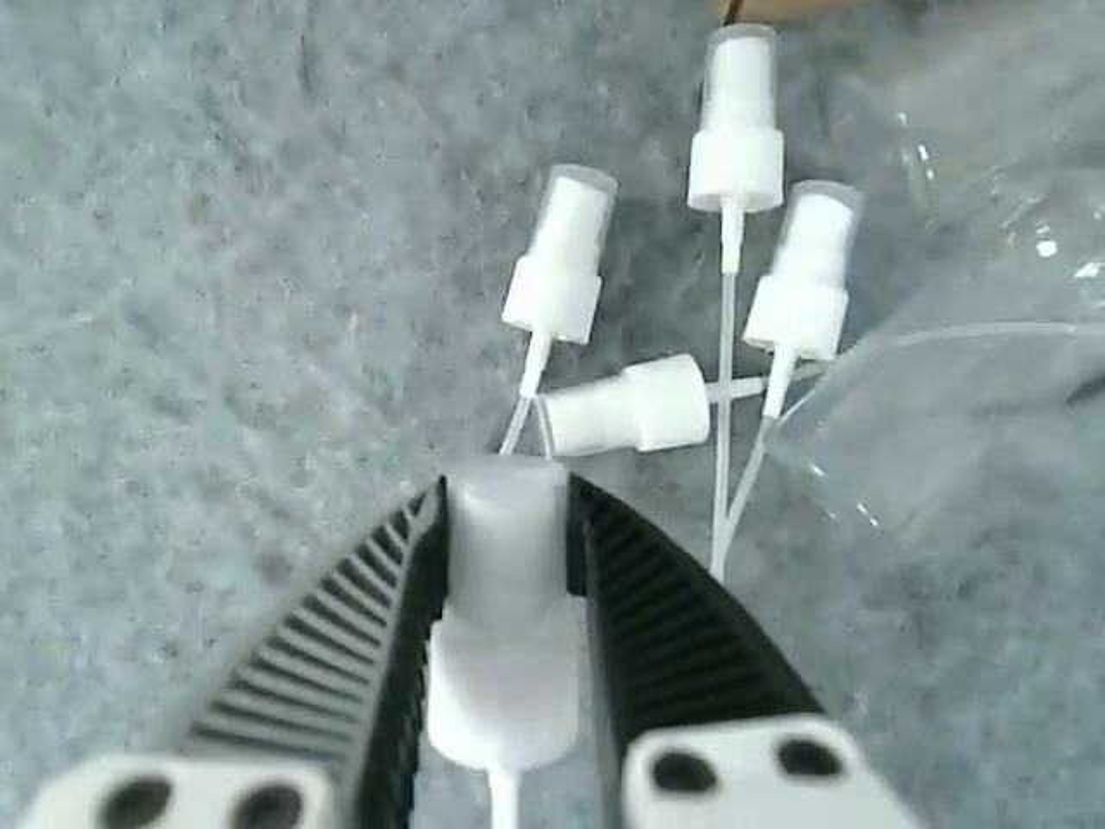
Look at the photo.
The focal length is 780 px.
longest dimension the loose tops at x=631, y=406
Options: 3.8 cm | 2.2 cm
3.8 cm
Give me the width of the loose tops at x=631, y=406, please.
1.8 cm.
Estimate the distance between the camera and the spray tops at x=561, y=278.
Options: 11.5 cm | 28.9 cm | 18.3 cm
18.3 cm
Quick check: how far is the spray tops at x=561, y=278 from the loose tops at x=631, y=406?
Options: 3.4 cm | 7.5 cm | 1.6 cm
3.4 cm
